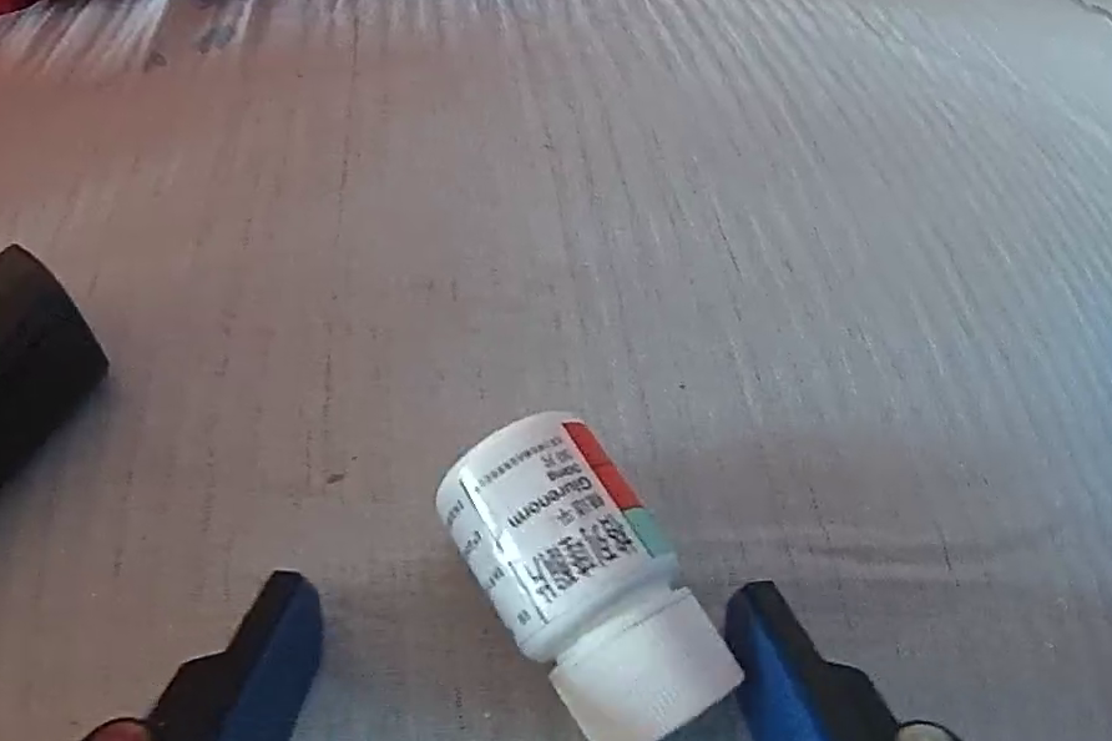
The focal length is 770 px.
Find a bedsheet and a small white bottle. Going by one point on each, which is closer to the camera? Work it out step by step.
Bedsheet: at (845, 221), depth ≈ 18.6 cm
Small white bottle: at (549, 525), depth ≈ 10.8 cm
Compare the depths: 10.8 < 18.6
Closer to the camera: small white bottle
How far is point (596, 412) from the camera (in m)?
0.151
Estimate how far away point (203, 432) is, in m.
0.144
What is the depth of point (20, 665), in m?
0.115
